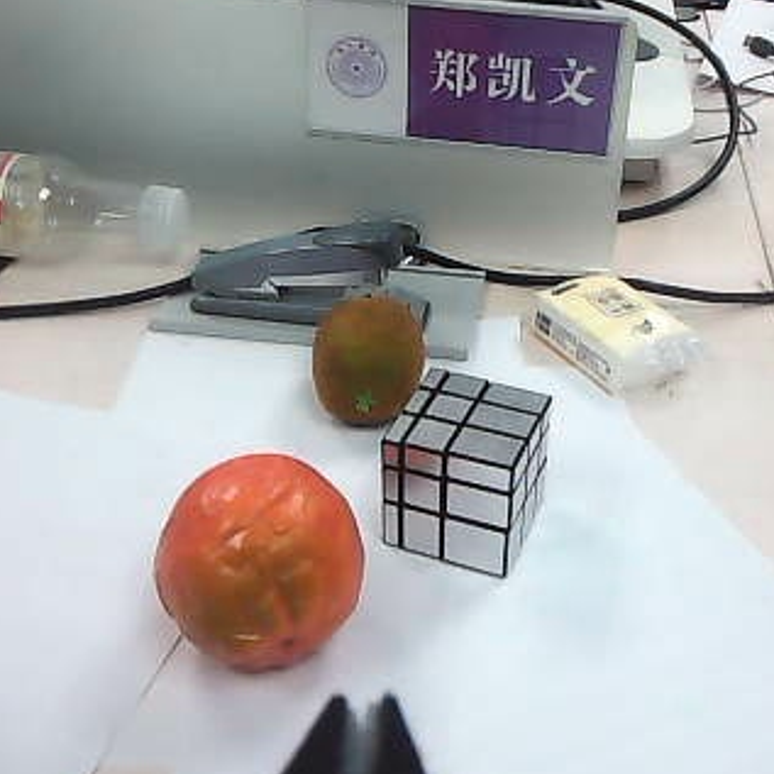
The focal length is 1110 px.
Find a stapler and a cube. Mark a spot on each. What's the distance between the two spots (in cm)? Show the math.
Stapler: at (294, 277), depth ≈ 62.1 cm
Cube: at (462, 452), depth ≈ 44.5 cm
Gap in the image plane ≈ 11.8 cm
Depth gap = 62.1 - 44.5 = 17.6 cm
Straight-line distance = √(gap in the image plane² + depth gap²) = √(11.8² + 17.6²) = 21.2 cm
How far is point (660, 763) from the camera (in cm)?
39.0
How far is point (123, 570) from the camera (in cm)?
46.2
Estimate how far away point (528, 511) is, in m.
0.482
